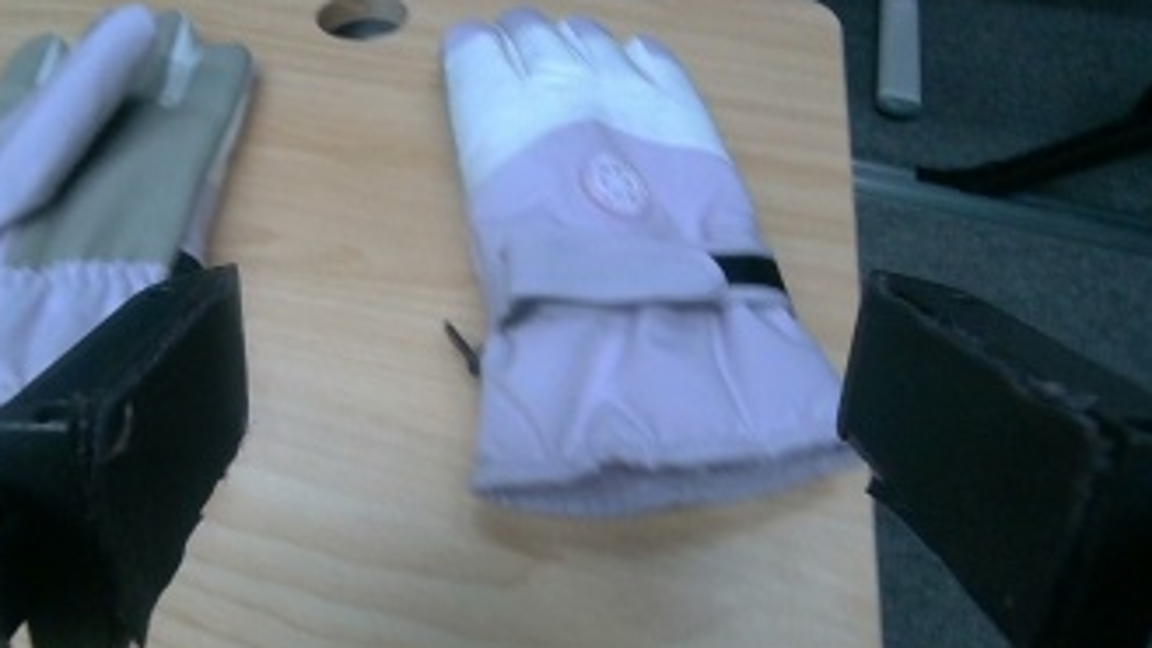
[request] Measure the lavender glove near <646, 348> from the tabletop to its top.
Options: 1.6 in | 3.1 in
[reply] 1.6 in
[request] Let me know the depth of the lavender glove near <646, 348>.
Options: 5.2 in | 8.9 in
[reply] 8.9 in
